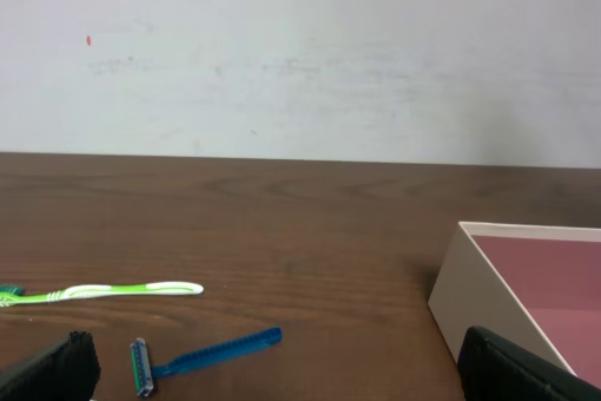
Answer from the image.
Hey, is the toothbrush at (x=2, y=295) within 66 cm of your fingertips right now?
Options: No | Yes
Yes
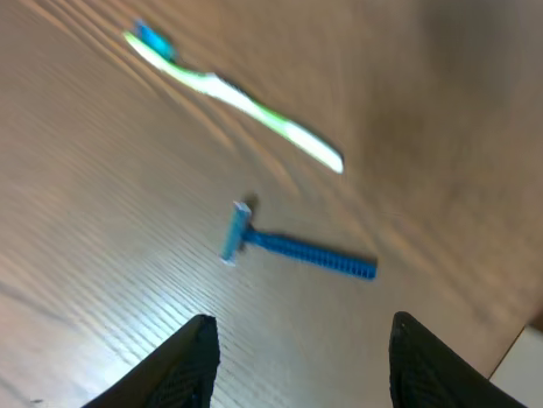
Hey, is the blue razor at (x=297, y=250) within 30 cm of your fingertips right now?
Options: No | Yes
Yes
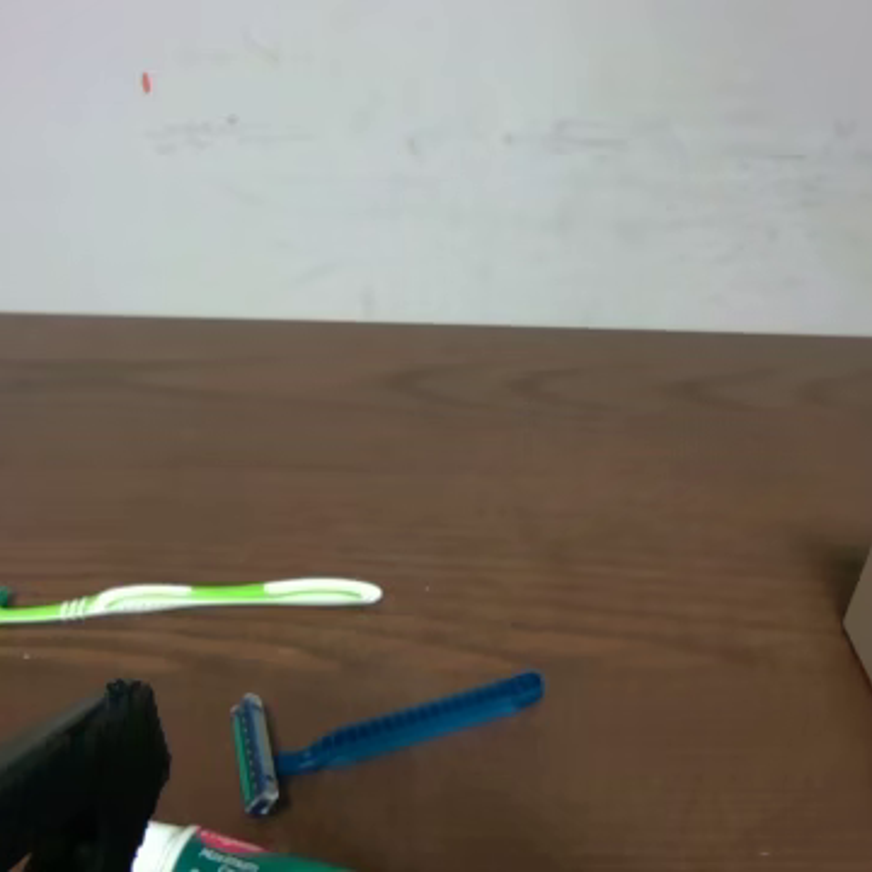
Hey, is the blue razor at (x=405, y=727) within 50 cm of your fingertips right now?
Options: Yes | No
Yes
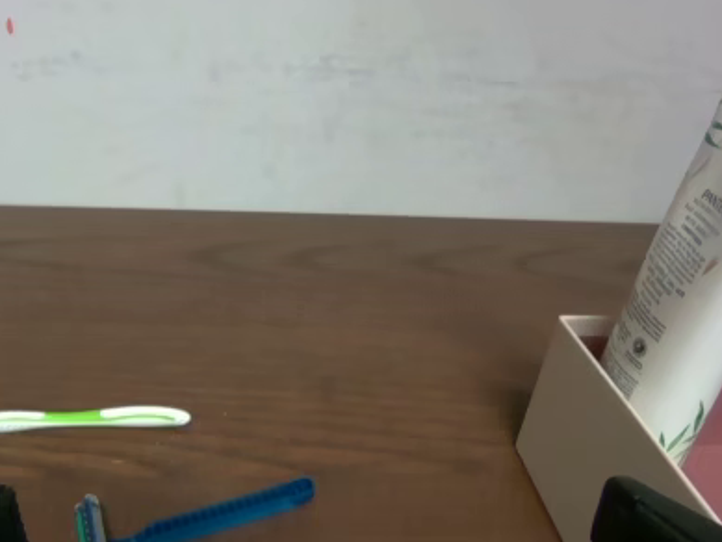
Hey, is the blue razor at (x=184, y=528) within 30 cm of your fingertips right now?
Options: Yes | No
Yes
